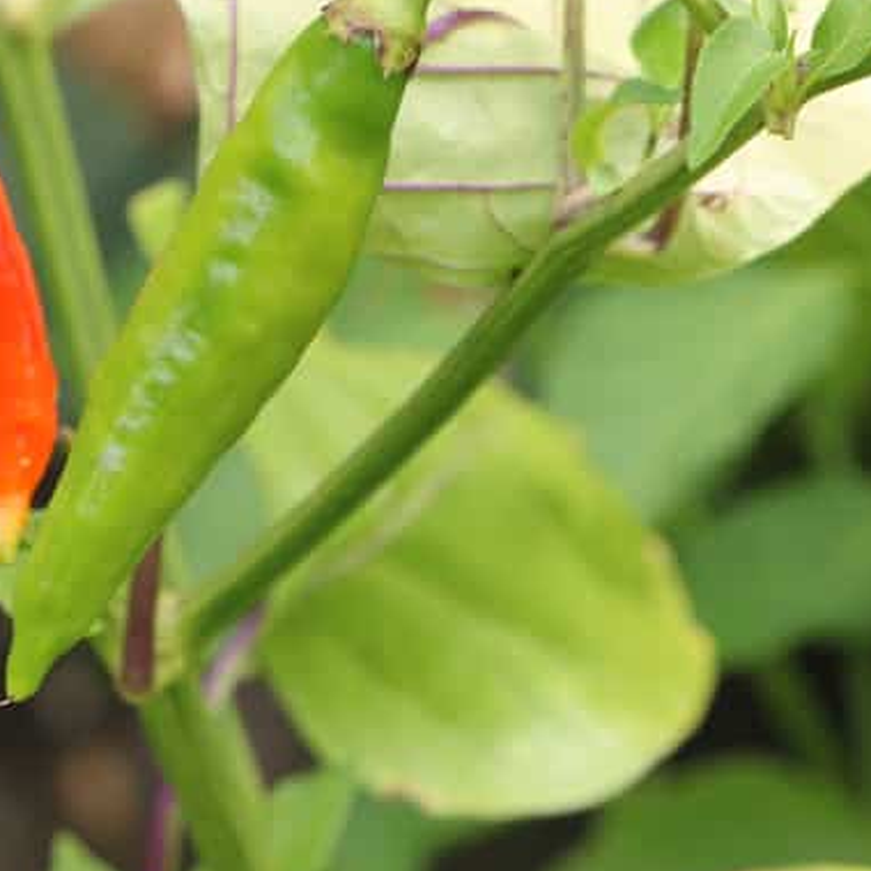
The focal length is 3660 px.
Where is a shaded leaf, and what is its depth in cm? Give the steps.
Location: (476, 610)
Opposite edges: (279, 394), (633, 780)
Apparent span = √((633 − 279)² + (780 − 394)²) = 524 px
Physical span ≈ 6.7 cm
Distance = focal length × physical span / apparent span = 3660 × 6.7 / 524 = 46.8 cm
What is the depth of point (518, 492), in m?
0.476
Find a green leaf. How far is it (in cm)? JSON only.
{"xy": [495, 58], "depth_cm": 37.7}
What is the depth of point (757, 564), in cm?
61.9
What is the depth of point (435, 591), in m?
0.466
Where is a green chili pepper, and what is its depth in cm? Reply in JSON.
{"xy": [235, 295], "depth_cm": 33.6}
